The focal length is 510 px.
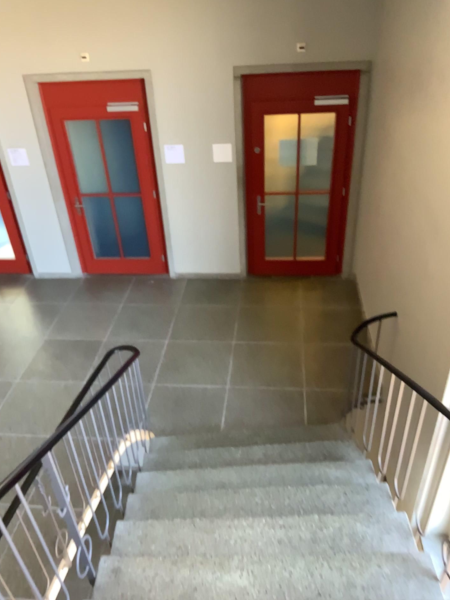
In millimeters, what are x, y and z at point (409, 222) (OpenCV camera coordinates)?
(1336, -561, 3706)

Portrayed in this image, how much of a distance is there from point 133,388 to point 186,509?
84cm

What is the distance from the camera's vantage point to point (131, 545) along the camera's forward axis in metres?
2.72

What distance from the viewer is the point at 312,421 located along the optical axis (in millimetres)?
4382

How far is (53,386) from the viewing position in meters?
4.94

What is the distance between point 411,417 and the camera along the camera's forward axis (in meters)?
3.37

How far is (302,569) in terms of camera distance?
98.3 inches

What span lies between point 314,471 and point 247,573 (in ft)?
3.73

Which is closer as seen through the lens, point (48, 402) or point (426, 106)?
point (426, 106)

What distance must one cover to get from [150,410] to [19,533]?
1684mm

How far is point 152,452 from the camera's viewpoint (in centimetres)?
398

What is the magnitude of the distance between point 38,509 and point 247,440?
1606mm

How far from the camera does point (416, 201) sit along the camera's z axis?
3.54 m

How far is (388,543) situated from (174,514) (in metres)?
1.17

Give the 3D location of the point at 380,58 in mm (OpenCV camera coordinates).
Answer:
(1481, -2294, 4844)

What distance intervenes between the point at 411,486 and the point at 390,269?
5.60 feet

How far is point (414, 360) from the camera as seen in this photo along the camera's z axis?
11.7 feet

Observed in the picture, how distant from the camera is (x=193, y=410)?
4.60 m

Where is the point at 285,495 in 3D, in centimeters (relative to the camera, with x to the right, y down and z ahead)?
(37, 120, 315)
